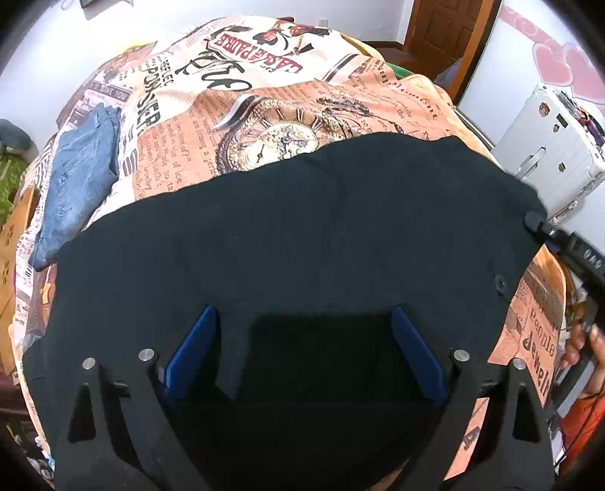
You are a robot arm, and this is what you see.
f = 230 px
**Tell me the distance from the viewpoint to the spot at pixel <292, 136>.
Options: 15 cm | 21 cm | 10 cm**
21 cm

**Could you estimate how far the spot at pixel <296, 170> is from the camera?
Options: 16 cm | 30 cm**
16 cm

**How far away from the viewer does the spot at pixel <390, 311> sit?
Options: 7 cm | 12 cm | 34 cm | 20 cm**
12 cm

**Figure out whether the spot at pixel <298, 89> or the spot at pixel <484, 138> is nearer the camera.
Options: the spot at pixel <484, 138> | the spot at pixel <298, 89>**
the spot at pixel <298, 89>

